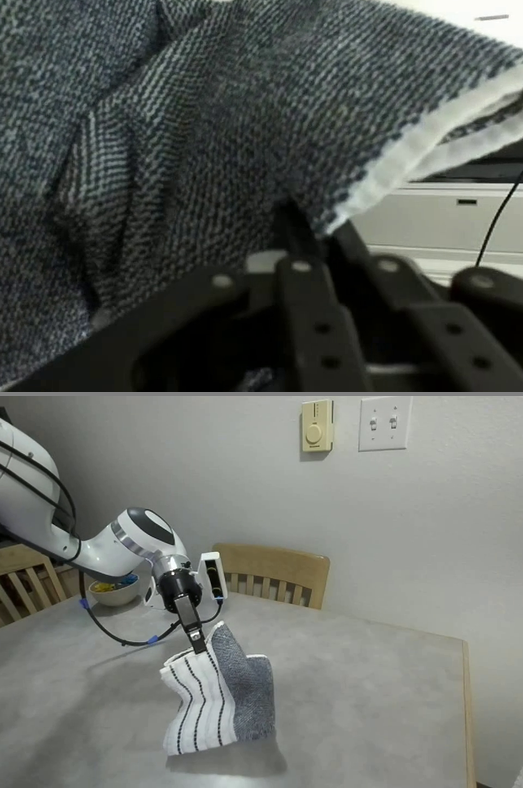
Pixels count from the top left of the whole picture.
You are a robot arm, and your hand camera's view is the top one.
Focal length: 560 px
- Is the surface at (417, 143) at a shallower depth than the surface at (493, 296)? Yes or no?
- No
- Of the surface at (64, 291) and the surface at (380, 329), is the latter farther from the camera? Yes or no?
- No
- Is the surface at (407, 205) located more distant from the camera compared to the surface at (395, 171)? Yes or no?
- Yes
